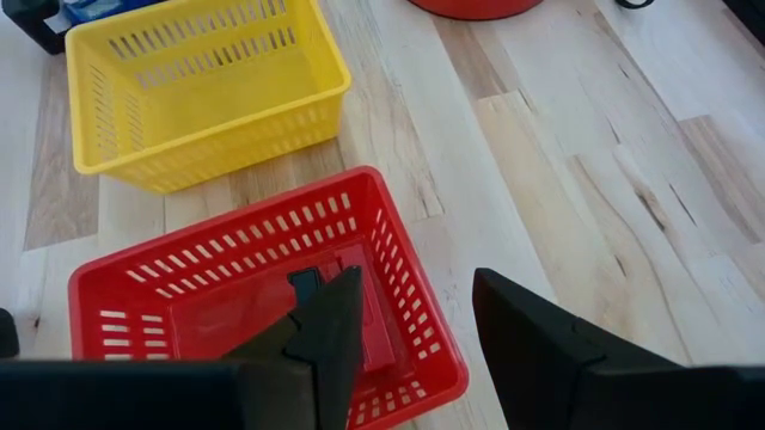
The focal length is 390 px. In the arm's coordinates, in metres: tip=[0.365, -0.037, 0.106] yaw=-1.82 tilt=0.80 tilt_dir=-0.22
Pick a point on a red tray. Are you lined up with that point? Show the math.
Red tray: pixel (407, 287)
Going straight down, the gripper lands at: (410, 335)
Offset right in the picture ≈ -0.001 m
Offset up in the picture ≈ 0.020 m
Picture right, in the arm's axes = (cos(yaw), sin(yaw)) = (cos(-1.82), sin(-1.82)) = (-0.247, -0.969)
Picture up, in the arm's axes = (-sin(yaw), cos(yaw)) = (0.969, -0.247)
Move = offset right × picture right + offset up × picture up = -0.001 × (-0.247, -0.969) + 0.020 × (0.969, -0.247) = (0.020, -0.004) m
New position = tip + move = (0.365, -0.037) + (0.020, -0.004) = (0.385, -0.041) m
Length of the move = √(0.020² + (-0.004)²) = 0.02040 m
Lined up (within 0.02 m)? 0.02040 ≥ 0.02, so no
